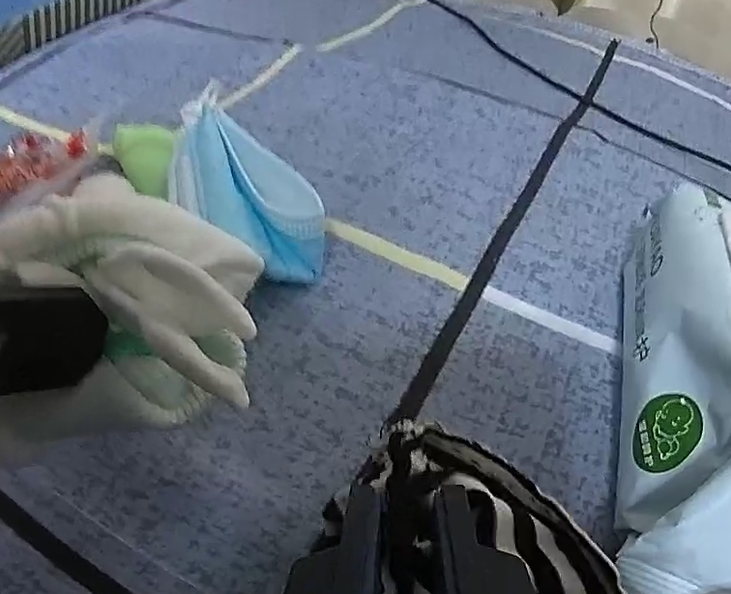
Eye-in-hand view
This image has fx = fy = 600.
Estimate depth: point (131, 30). 38.3 cm
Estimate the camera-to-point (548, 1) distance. 47.3 cm
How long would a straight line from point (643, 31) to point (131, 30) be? 41.6 cm
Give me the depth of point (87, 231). 9.8 cm
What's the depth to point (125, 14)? 40.6 cm
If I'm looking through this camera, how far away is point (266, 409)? 17.5 cm
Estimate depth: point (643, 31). 44.6 cm
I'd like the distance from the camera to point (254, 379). 18.2 cm
